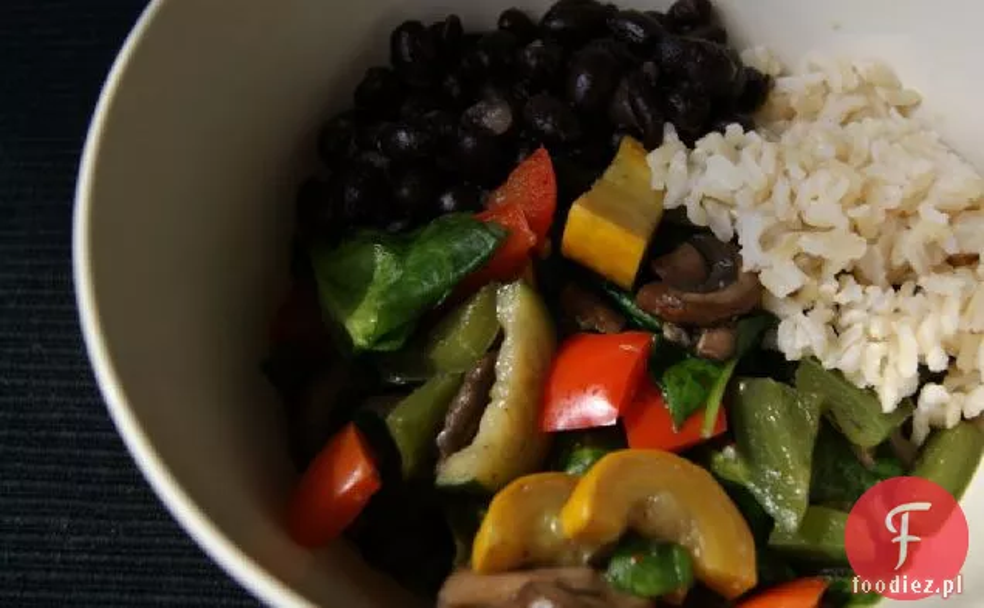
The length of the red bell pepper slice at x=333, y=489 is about 0.024m.
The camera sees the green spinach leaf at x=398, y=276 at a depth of 0.324m.
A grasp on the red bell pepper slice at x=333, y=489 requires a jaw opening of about 0.013m.
